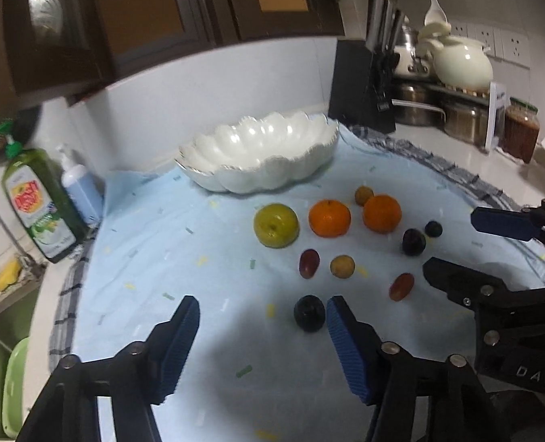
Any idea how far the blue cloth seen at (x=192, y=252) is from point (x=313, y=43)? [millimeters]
575 mm
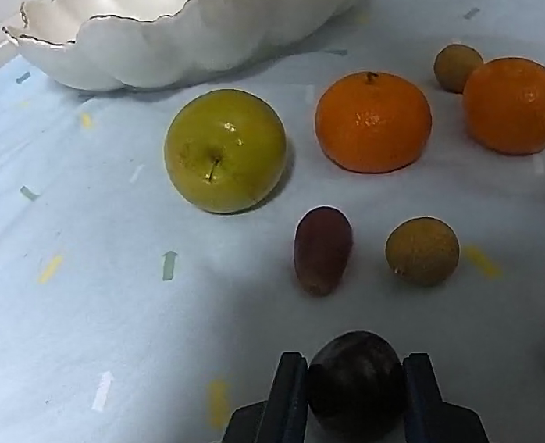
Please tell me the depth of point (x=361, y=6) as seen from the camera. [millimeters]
315 mm
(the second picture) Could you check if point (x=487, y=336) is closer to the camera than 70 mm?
no
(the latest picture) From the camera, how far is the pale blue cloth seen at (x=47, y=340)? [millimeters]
165 mm
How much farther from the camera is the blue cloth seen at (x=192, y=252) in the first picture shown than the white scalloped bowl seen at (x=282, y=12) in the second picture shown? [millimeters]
52 mm
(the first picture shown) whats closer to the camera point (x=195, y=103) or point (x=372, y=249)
point (x=372, y=249)
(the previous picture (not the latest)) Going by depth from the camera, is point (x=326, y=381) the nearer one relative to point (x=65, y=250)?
yes
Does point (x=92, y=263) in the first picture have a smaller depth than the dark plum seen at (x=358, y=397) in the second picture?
no
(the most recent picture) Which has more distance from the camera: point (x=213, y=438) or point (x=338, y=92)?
point (x=338, y=92)
